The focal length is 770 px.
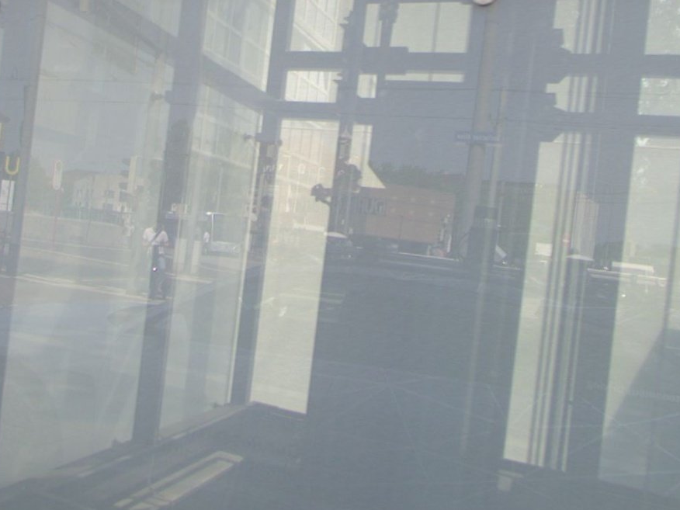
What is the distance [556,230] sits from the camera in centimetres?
191

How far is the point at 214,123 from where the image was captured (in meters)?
2.09

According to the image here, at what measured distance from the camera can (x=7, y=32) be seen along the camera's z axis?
2.26 metres

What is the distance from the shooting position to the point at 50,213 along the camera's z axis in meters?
2.22

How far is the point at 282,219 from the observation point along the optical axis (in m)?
2.06

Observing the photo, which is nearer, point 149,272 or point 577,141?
point 577,141

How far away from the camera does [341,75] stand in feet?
6.69

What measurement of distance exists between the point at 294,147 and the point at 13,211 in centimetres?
93

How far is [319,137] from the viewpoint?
6.67 feet

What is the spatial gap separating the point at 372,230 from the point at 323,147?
25 centimetres

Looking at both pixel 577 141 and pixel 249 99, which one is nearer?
pixel 577 141

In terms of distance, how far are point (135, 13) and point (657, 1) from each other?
1320mm

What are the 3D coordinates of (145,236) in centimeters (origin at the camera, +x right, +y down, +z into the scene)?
(-56, -5, 214)

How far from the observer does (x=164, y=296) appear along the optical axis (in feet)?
6.88

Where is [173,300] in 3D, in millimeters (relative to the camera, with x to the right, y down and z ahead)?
(-462, 120, 2083)

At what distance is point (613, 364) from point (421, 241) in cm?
49

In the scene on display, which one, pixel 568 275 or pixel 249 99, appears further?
pixel 249 99

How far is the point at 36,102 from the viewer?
2.26 m

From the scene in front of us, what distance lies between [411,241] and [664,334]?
574 millimetres

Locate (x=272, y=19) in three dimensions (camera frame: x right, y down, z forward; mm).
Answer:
(-186, -615, 2070)

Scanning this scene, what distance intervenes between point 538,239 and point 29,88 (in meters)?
1.52
